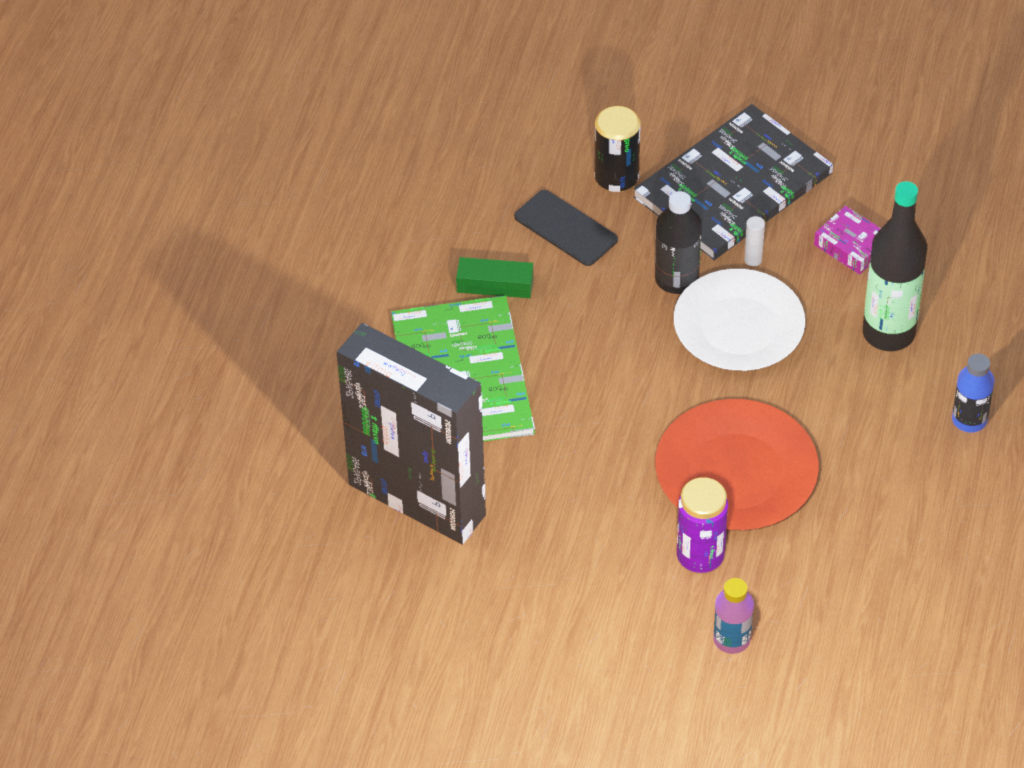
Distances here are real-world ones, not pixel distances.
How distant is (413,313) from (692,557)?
23.06 inches

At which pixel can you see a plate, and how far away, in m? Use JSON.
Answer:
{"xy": [740, 459], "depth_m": 4.346}

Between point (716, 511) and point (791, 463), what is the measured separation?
0.795 ft

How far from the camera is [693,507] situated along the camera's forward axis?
4.131 meters

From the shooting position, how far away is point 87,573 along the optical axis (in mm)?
4250

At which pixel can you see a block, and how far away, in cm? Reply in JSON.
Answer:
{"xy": [495, 277], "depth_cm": 451.5}

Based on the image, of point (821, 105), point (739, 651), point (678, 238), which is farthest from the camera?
point (821, 105)

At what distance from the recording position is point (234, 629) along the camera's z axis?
4191 millimetres

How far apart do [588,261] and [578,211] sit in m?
0.097

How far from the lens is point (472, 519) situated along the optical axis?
426.0 cm

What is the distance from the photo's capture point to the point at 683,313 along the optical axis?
4.493 m

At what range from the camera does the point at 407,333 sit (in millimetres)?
4480

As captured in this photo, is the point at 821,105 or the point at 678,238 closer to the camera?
the point at 678,238

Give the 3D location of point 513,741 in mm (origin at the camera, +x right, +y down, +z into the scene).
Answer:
(2, 461, 4078)

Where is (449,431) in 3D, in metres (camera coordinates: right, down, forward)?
(-0.081, 0.061, 4.079)

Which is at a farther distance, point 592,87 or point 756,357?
point 592,87

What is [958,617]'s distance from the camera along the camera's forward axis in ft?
13.731

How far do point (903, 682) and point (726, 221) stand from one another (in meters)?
0.806

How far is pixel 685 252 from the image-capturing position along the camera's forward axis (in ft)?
14.646
